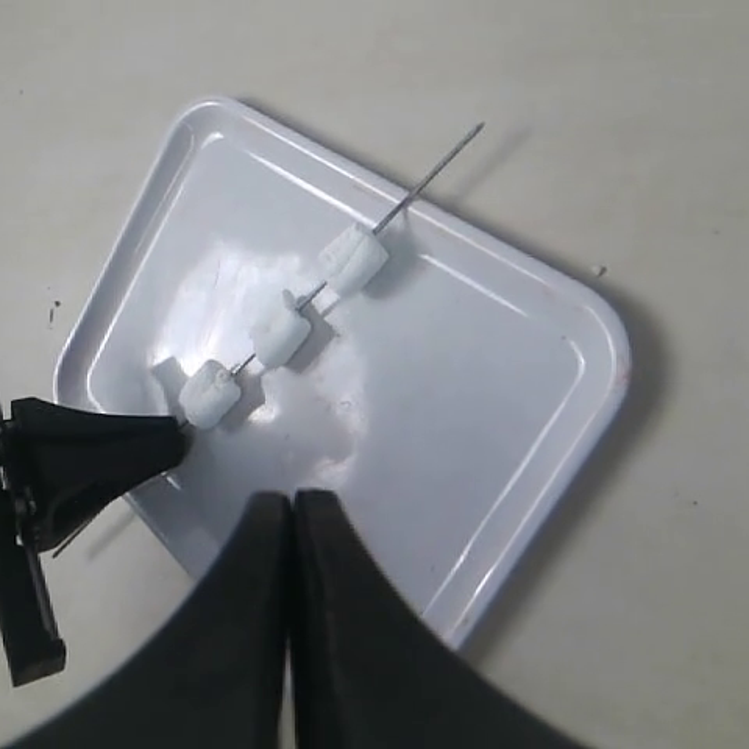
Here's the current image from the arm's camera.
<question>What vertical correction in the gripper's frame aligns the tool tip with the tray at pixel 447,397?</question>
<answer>Down: 53 mm.</answer>
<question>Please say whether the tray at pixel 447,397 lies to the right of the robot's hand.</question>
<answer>Yes.</answer>
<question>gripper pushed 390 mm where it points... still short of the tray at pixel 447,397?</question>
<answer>No.</answer>
